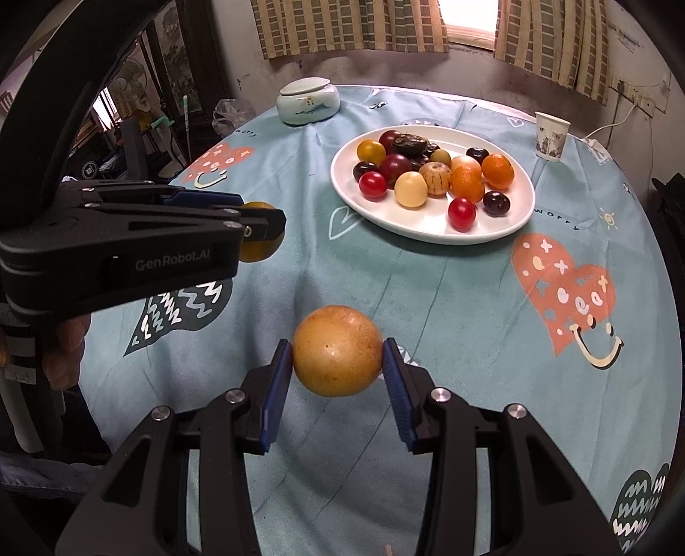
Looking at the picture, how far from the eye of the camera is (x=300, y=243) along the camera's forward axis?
27.7cm

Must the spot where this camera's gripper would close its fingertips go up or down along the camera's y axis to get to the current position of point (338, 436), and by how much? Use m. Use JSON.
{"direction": "down", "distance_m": 0.077}

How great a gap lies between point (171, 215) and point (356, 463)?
0.602 ft

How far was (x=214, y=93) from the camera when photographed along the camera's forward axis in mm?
1178

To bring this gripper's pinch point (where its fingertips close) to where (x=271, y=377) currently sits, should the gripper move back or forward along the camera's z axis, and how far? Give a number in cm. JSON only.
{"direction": "back", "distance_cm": 4.0}

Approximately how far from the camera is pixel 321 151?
0.388 meters

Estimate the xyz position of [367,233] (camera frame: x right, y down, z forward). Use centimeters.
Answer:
(2.9, -4.7, 26.8)

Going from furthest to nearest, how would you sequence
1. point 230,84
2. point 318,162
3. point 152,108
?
point 152,108 > point 230,84 > point 318,162

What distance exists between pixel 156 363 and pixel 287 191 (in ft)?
0.876

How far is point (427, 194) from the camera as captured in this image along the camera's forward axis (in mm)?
264

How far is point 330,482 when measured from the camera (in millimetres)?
144

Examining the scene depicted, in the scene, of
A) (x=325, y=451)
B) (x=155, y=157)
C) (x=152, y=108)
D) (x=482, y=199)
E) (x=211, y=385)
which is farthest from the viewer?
(x=155, y=157)

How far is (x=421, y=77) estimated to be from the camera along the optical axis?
83.9 centimetres

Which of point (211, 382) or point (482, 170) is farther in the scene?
point (482, 170)

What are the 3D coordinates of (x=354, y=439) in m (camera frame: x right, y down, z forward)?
(0.011, 0.114, 0.163)

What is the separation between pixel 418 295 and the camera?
22.3 cm

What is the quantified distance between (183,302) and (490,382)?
29.7 centimetres

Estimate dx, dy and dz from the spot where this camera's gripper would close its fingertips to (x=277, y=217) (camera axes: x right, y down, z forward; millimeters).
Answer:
(-37, -72, 16)

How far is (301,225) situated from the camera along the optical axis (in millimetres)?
293

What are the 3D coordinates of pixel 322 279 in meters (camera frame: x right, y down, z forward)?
(-0.016, 0.000, 0.247)

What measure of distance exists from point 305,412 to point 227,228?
153 millimetres

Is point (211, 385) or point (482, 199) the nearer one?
point (211, 385)

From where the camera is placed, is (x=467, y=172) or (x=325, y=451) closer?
(x=325, y=451)

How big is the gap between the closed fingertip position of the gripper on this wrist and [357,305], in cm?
10.0

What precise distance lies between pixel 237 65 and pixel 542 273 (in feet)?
5.816

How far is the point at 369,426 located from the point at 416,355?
66mm

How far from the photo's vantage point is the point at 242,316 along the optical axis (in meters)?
0.233
